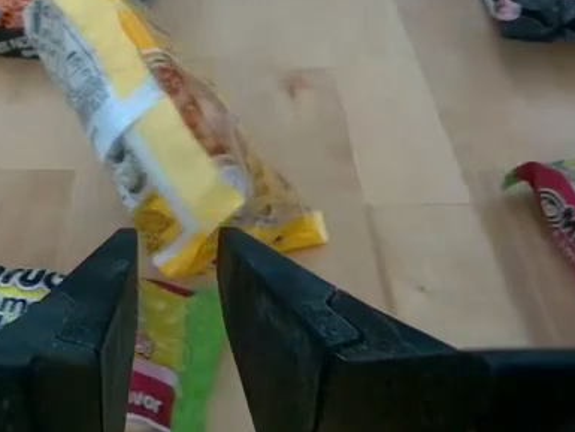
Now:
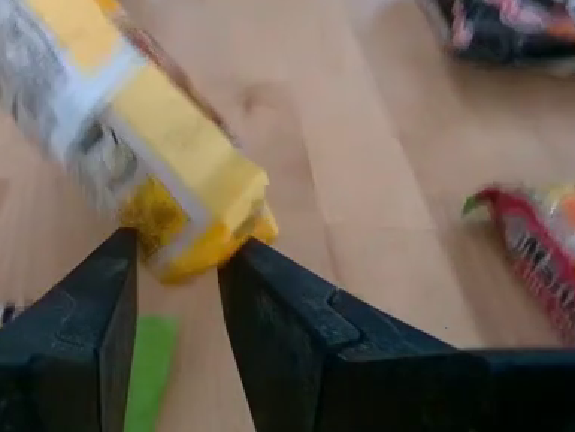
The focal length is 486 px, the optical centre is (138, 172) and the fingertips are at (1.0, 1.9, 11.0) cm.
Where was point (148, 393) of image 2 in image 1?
[203, 369]
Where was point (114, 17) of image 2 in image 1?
[147, 53]
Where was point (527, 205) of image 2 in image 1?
[565, 179]
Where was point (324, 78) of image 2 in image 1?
[367, 59]
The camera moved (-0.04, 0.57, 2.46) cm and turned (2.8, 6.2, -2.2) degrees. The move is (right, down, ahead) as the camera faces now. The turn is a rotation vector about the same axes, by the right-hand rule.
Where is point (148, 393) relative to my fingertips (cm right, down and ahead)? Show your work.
Match in image 1: (203, 369)
Lens distortion: small
Corrected for the turn = (203, 369) rotated by (-2.8, -6.2, 2.2) degrees = (143, 397)
Disparity in x = 143 - 148 = -5 px, too small to triangulate
Depth by eye ≈ 14.6 cm
Right of the camera = (x - centre x) × depth / focal length = (148 - 138) × 14.6 / 486 = 0.3 cm
Down from the camera = (y - centre y) × depth / focal length = (393 - 172) × 14.6 / 486 = 6.6 cm
Offset = (right, down, depth) - fingertips = (0.3, 6.6, 14.6) - (1.0, 1.9, 11.0) = (-0.7, 4.7, 3.6) cm
Between the fingers? no
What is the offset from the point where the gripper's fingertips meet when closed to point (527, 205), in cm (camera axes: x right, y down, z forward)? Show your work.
Match in image 1: (565, 179)
Lens distortion: small
Corrected for the turn = (565, 179) rotated by (-2.8, -6.2, 2.2) degrees = (480, 215)
Disparity in x = 480 - 527 = -47 px
Pixels from centre = 480 - 138 = 342 px
Depth = (focal length × move right - pixels from centre × move ahead) / disparity = (486 × (-0.04) - 342 × 2.46) / (-47) = (-19.44 - 841.32) / (-47) = -860.76 / (-47) = 18.3 cm
Right of the camera ≈ 14.9 cm
Down from the camera ≈ 1.3 cm
Offset = (right, down, depth) - fingertips = (14.9, 1.3, 18.3) - (1.0, 1.9, 11.0) = (13.9, -0.6, 7.3) cm
Between the fingers? no
